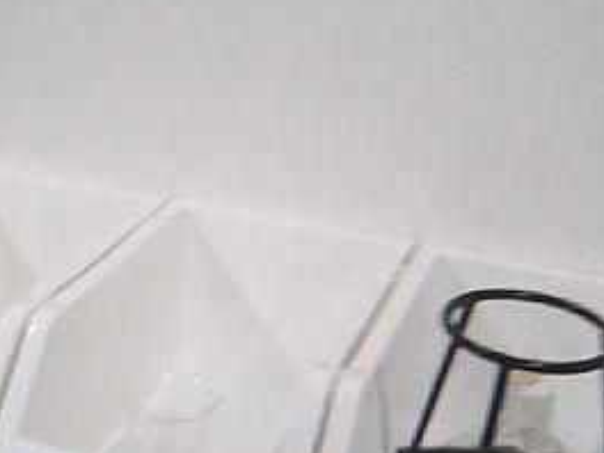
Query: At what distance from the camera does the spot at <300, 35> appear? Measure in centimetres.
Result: Roughly 66.7cm from the viewpoint.
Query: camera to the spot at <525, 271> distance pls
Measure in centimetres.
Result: Roughly 67.2cm from the viewpoint.
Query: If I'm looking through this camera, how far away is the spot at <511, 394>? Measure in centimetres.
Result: I'd estimate 54.5cm.
